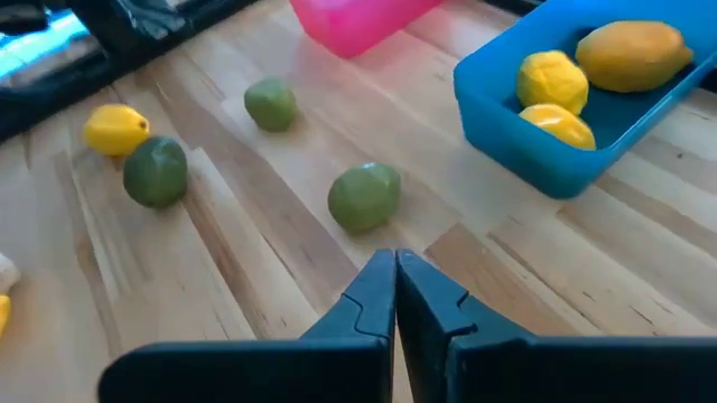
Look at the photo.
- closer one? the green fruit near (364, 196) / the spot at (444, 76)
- The green fruit near (364, 196).
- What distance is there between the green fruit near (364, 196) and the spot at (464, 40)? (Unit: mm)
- Around 248 mm.
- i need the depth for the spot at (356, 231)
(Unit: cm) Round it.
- Around 29 cm.
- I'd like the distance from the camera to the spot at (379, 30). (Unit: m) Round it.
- Around 0.42 m.
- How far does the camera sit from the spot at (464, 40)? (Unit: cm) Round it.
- Around 40 cm.
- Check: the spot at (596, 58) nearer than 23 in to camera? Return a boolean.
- True
